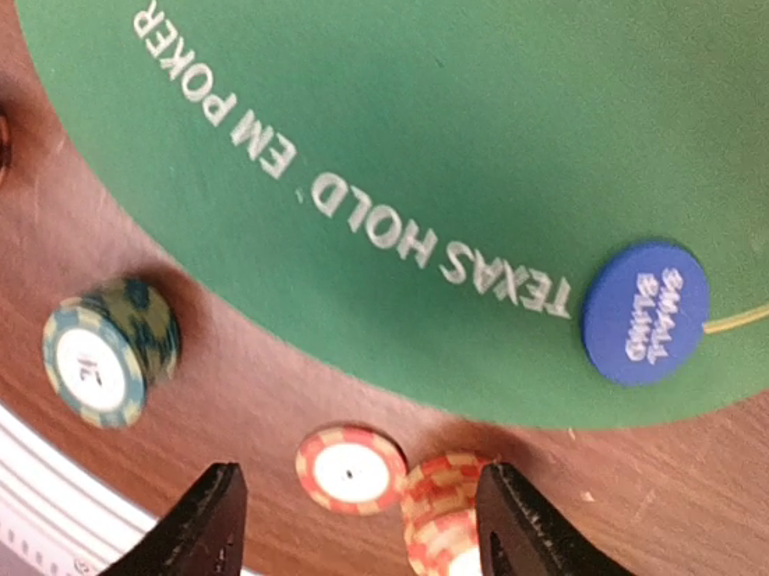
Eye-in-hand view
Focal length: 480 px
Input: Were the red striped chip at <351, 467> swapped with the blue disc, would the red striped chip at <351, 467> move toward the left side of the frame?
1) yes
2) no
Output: 2
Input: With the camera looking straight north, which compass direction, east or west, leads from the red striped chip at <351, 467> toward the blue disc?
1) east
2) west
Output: 1
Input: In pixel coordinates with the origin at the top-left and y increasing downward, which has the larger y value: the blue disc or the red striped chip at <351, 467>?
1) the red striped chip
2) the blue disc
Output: 1
